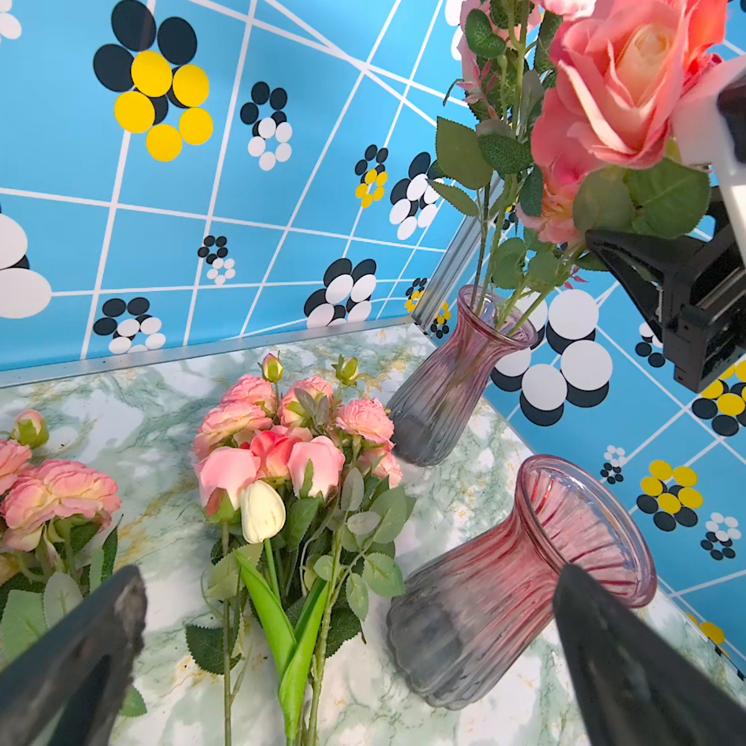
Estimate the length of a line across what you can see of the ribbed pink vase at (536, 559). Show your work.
Real size ~ 22.7 cm
Edge pixels: (388, 643), (624, 510)
Size in pixels = sqrt((624 - 388)**2 + (643 - 510)**2) = 271 px
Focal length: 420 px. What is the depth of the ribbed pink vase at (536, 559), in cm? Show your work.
Distance = focal length * real size / size in pixels = 420 * 22.7 / 271 = 35.2 cm
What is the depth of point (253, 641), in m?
0.35
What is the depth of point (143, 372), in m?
0.50
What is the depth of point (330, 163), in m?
0.54
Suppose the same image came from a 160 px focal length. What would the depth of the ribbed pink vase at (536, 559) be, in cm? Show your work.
Distance = focal length * real size / size in pixels = 160 * 22.7 / 271 = 13.4 cm
